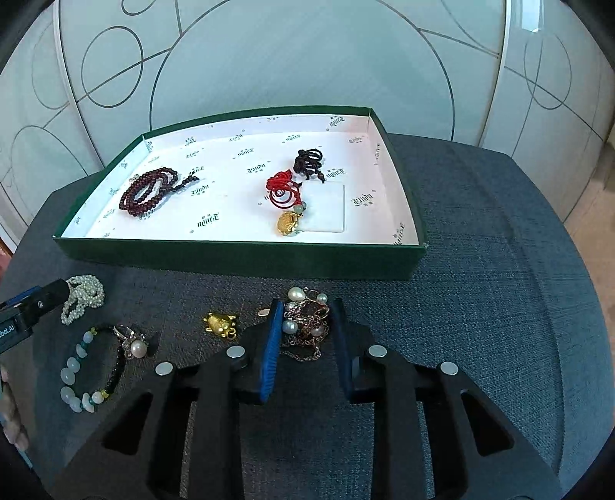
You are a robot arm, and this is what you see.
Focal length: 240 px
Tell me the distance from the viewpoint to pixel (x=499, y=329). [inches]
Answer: 4.4 inches
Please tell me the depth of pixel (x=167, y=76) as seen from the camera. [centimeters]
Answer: 22.7 centimeters
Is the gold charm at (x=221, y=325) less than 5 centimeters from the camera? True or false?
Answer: false
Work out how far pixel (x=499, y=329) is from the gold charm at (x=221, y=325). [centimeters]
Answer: 17.5 centimeters
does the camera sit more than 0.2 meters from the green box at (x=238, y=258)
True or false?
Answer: false
